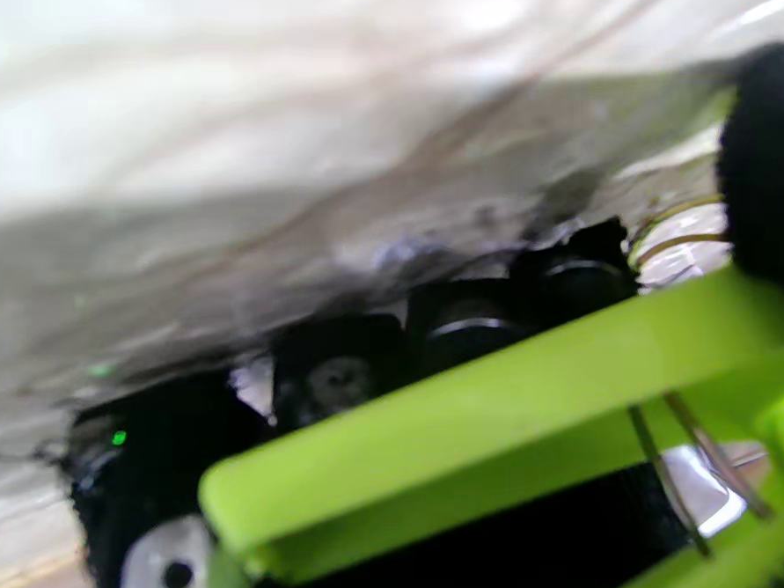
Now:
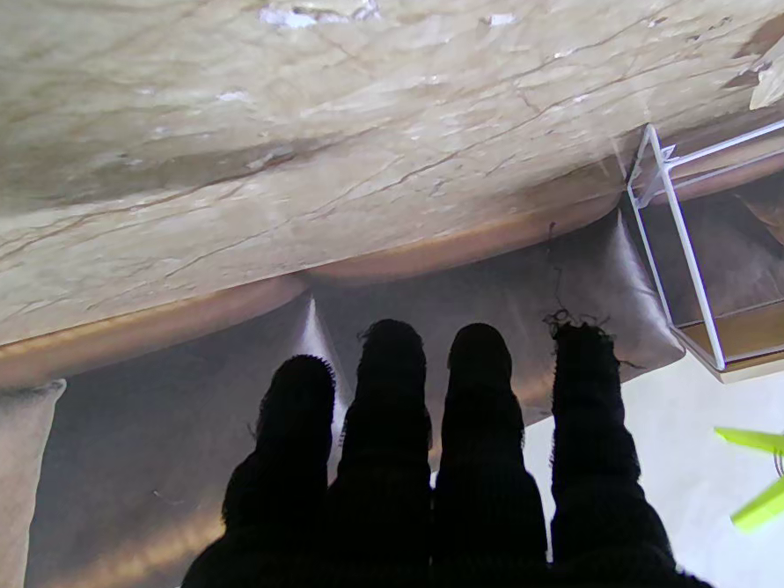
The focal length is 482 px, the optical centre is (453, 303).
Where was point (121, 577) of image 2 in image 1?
out of view
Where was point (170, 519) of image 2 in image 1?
out of view
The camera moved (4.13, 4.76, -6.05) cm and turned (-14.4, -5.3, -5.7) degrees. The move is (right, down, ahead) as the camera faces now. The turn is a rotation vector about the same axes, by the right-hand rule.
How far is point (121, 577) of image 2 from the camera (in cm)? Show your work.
Same point in image 1: out of view, so can't triangulate
Depth ≈ 37.6 cm
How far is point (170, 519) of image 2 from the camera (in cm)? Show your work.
Same point in image 1: out of view, so can't triangulate
Depth ≈ 39.7 cm
